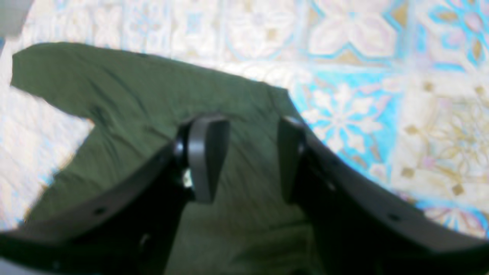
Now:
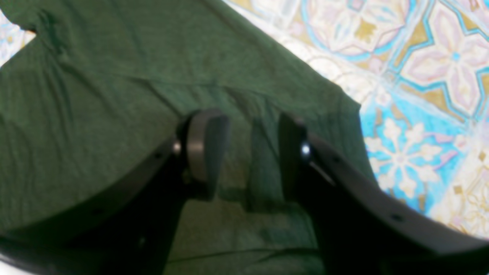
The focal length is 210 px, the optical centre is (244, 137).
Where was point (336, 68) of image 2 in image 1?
[261, 69]
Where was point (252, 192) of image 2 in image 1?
[234, 186]
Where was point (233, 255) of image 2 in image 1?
[236, 243]
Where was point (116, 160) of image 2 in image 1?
hidden
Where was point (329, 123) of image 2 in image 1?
[270, 112]
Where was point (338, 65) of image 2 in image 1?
[262, 67]
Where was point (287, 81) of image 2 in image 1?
[232, 93]
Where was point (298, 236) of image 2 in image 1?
[279, 215]
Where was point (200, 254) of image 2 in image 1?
[213, 248]
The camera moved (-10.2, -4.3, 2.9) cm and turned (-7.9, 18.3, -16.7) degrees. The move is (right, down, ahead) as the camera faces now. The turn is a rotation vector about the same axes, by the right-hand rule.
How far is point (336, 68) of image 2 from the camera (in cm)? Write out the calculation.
Same point in image 1: (261, 69)
Lens distortion: small
Corrected for the turn = (261, 69) rotated by (7.9, -18.3, 16.7) degrees = (218, 33)
Disparity in x = 218 - 336 = -118 px
Pixels from centre = 218 - 244 = -26 px
Depth = (focal length * move right - pixels from centre * move ahead) / disparity = (210 * (-10.2) - (-26) * 2.9) / (-118) = (-2142 - (-75.4)) / (-118) = -2066.6 / (-118) = 17.5 cm
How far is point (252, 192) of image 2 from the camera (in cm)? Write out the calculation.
Same point in image 1: (234, 186)
Lens distortion: small
Corrected for the turn = (234, 186) rotated by (7.9, -18.3, 16.7) degrees = (155, 144)
Disparity in x = 155 - 252 = -97 px
Pixels from centre = 155 - 244 = -89 px
Depth = (focal length * move right - pixels from centre * move ahead) / disparity = (210 * (-10.2) - (-89) * 2.9) / (-97) = (-2142 - (-258.1)) / (-97) = -1883.9 / (-97) = 19.4 cm
